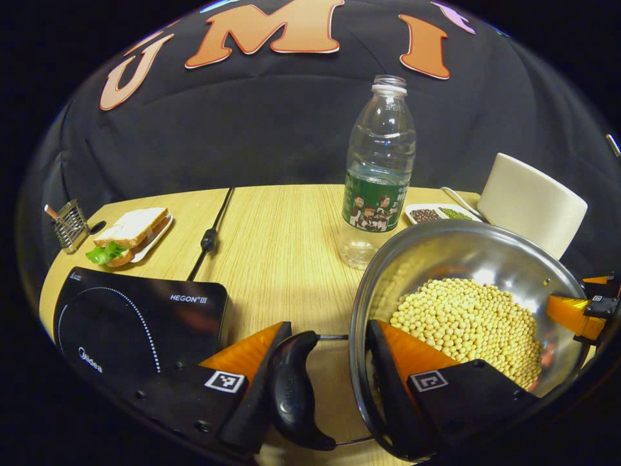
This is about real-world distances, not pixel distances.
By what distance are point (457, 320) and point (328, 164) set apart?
0.44 m

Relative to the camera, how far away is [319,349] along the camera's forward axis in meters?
0.15

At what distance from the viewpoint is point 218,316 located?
0.424 ft

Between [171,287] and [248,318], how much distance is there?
0.259 feet

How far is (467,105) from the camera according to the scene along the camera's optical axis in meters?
0.29

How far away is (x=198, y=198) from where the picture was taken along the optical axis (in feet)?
1.32

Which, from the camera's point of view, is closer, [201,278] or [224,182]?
[201,278]

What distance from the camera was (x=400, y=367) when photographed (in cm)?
7.3

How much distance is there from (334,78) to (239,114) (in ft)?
0.75

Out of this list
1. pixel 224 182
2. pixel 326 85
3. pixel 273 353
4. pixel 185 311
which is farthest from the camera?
pixel 224 182

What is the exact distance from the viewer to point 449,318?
0.15 metres

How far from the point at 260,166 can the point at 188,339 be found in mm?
451

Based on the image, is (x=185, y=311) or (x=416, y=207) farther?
(x=416, y=207)

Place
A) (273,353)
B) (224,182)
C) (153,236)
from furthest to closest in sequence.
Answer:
(224,182) → (153,236) → (273,353)

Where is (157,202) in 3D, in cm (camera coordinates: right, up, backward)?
(-37.2, 8.2, -39.5)

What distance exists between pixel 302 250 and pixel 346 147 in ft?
1.05

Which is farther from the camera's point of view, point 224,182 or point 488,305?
point 224,182

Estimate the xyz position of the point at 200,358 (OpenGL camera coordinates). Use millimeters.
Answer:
(-74, -91, -96)

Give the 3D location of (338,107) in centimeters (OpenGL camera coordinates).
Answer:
(5.7, 31.4, -37.2)

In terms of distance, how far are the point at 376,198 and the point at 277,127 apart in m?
0.35

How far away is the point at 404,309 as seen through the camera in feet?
0.56

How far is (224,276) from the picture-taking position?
221 mm

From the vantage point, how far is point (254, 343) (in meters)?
0.11
